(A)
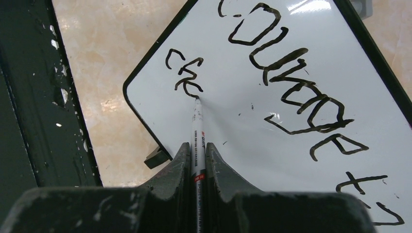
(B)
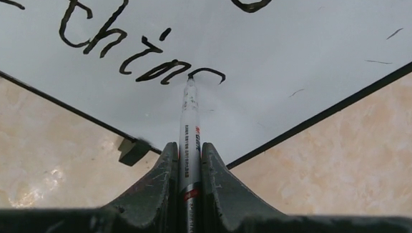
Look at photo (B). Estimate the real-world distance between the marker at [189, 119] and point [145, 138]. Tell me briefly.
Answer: approx 0.118 meters
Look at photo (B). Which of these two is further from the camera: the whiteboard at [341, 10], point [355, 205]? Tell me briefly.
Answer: Farther: point [355, 205]
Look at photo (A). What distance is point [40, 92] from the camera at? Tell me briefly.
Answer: About 0.243 meters.
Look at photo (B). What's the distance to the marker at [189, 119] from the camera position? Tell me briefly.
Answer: Maybe 0.145 meters.
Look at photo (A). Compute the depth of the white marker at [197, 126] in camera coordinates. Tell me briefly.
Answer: Somewhere near 0.152 meters.
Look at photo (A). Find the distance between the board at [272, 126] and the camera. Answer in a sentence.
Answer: I'd estimate 0.160 meters.
